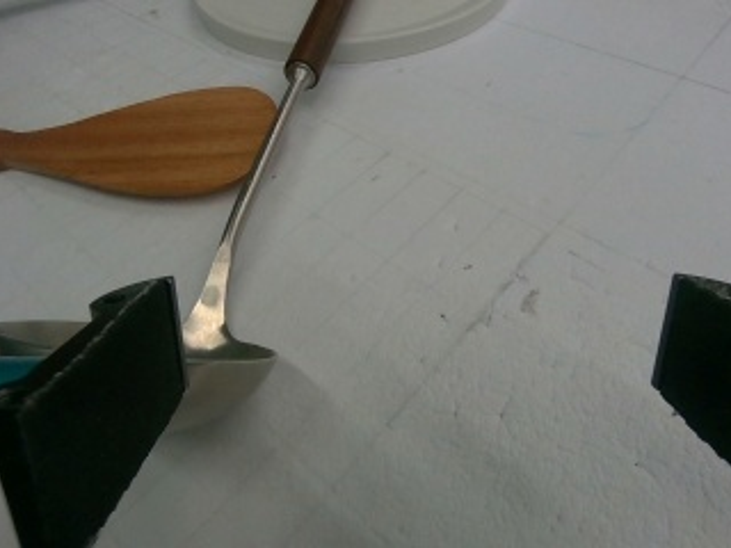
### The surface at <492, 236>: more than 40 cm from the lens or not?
Nope

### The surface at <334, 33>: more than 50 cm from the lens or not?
Nope

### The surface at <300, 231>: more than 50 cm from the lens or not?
Nope

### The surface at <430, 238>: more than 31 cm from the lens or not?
Nope

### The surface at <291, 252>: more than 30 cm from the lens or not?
Nope

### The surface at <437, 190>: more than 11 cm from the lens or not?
Yep

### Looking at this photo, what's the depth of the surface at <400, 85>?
25.1 cm

